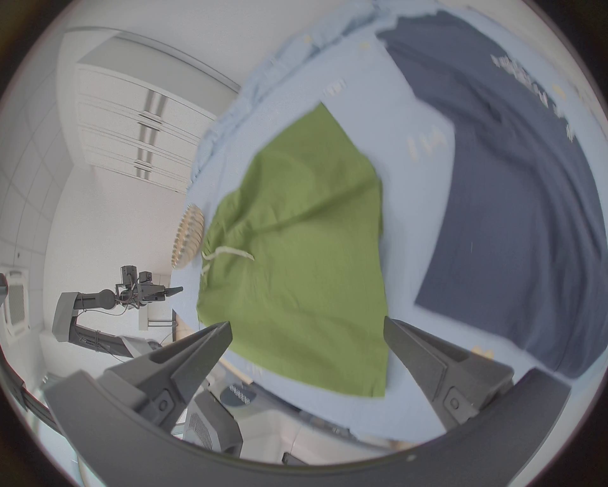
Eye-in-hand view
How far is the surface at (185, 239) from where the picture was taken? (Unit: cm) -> ~49.1 centimeters.
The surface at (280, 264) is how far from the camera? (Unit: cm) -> ~25.5 centimeters.
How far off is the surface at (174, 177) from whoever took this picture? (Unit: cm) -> ~170.3 centimeters.
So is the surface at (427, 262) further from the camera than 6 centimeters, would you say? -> Yes.
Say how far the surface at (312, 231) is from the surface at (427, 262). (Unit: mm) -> ~141 millimeters.
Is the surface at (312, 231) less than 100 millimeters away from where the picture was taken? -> No.
